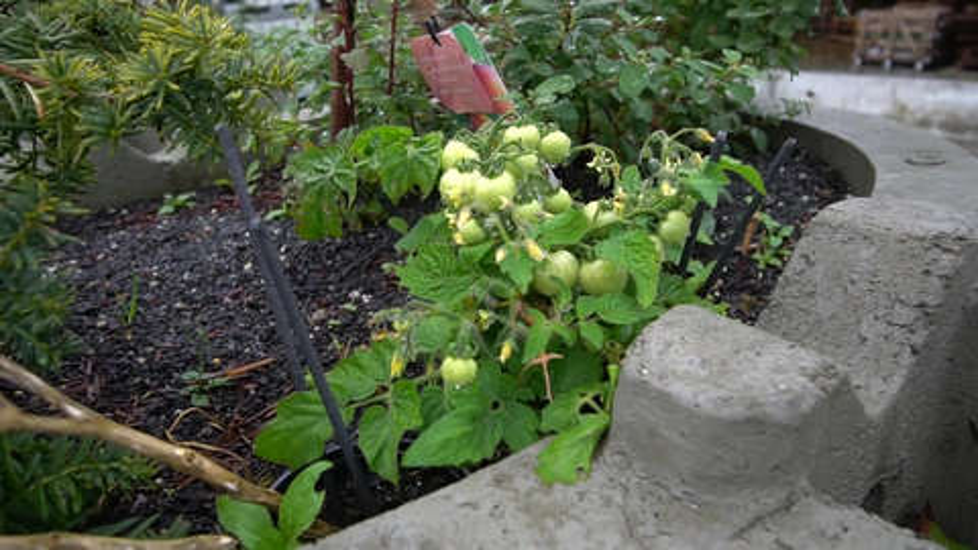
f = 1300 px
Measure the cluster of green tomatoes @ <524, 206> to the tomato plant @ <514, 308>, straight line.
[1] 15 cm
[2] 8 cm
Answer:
2
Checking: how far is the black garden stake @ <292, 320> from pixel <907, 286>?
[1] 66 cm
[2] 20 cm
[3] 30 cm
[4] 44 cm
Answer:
4
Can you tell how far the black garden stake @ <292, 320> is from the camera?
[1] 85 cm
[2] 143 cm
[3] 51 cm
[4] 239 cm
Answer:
1
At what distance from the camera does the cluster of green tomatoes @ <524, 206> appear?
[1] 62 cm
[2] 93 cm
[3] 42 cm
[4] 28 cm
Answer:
2
